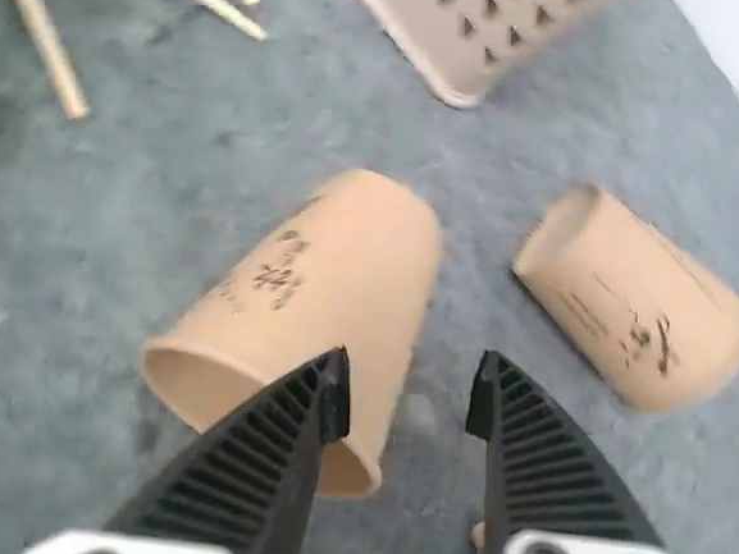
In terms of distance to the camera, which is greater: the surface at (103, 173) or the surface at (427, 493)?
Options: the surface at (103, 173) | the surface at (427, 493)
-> the surface at (427, 493)
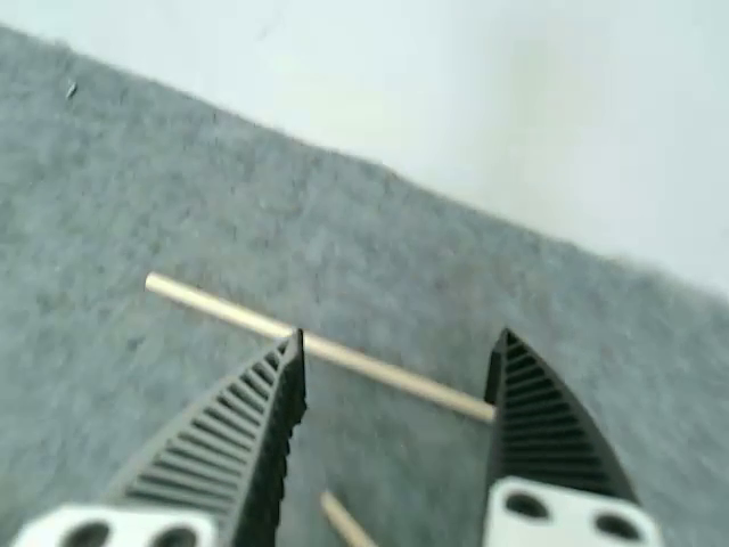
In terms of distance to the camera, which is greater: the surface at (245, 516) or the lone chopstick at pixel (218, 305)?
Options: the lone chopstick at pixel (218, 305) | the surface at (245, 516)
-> the lone chopstick at pixel (218, 305)
